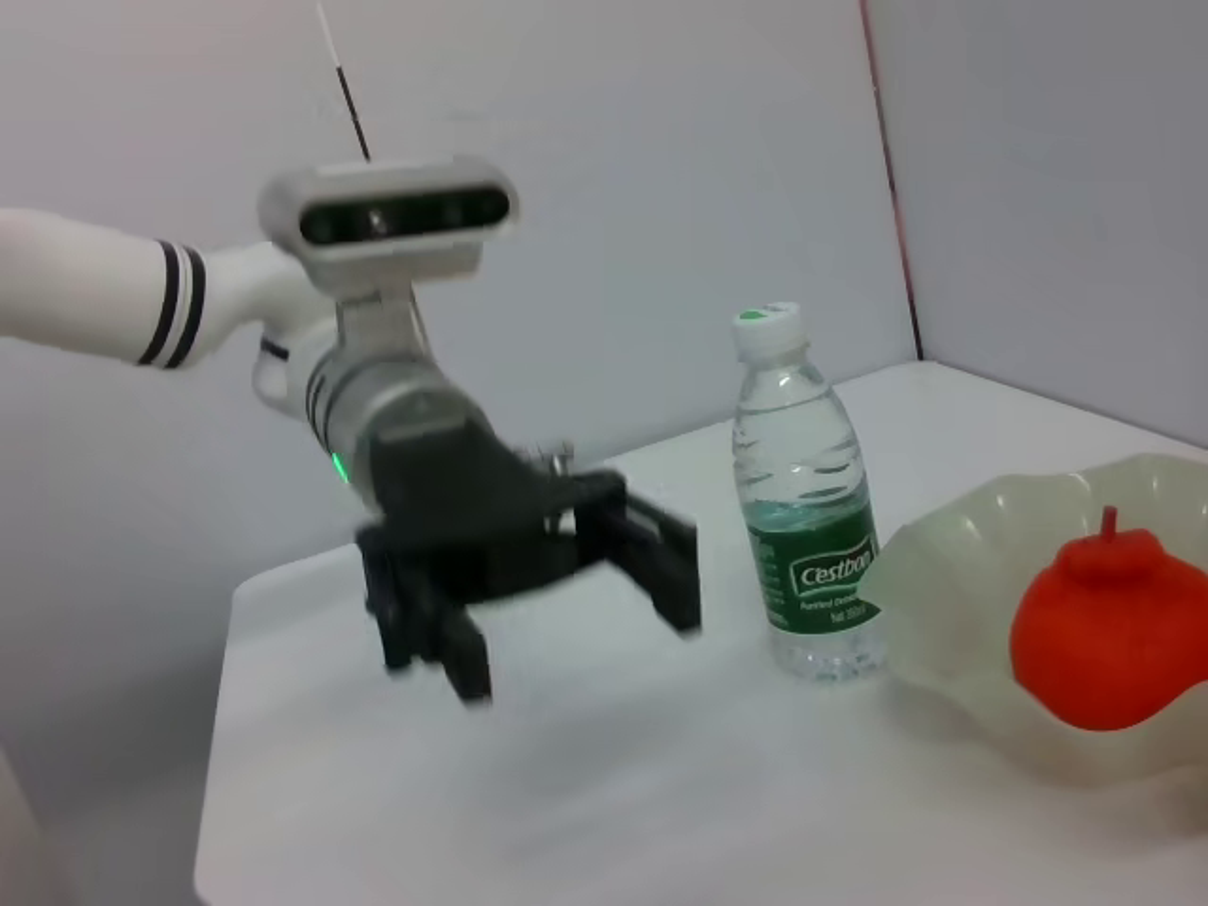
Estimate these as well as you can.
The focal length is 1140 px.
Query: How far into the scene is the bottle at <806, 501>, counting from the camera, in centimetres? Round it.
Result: roughly 52 centimetres
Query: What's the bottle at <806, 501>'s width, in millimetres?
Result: roughly 60 millimetres
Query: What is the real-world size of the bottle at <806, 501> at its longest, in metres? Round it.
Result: roughly 0.19 metres
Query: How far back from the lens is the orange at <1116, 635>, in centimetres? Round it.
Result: roughly 44 centimetres
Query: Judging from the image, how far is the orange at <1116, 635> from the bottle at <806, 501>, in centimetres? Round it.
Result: roughly 14 centimetres
